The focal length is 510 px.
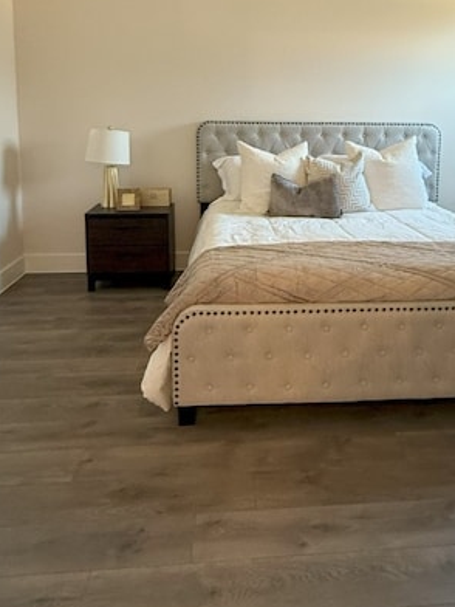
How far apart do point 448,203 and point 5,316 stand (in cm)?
360

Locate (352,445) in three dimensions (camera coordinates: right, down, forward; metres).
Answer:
(0.54, 0.55, 2.32)

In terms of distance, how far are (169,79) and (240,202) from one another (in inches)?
48.4

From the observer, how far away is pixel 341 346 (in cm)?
233

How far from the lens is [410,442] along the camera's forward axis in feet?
7.59

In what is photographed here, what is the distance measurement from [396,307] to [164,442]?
1141 millimetres

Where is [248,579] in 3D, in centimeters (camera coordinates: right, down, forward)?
(8, 77, 178)

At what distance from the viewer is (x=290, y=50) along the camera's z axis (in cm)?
387

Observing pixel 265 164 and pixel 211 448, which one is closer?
pixel 211 448

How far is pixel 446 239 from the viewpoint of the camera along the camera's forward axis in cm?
281

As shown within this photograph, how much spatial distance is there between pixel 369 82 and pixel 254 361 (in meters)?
2.84

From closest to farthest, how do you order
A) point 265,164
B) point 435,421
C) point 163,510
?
point 163,510, point 435,421, point 265,164

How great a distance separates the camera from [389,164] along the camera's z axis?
3.68 m

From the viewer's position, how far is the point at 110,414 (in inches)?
103

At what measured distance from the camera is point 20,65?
3.96 m

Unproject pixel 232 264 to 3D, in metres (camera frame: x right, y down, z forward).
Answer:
(0.04, -0.21, 2.38)

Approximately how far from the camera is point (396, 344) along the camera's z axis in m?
2.33

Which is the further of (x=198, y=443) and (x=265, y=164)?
(x=265, y=164)

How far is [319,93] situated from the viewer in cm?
400

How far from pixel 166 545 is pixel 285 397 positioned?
753 mm

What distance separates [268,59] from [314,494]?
325cm

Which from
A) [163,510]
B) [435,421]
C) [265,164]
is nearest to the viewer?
[163,510]

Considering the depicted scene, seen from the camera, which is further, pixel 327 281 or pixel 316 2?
pixel 316 2
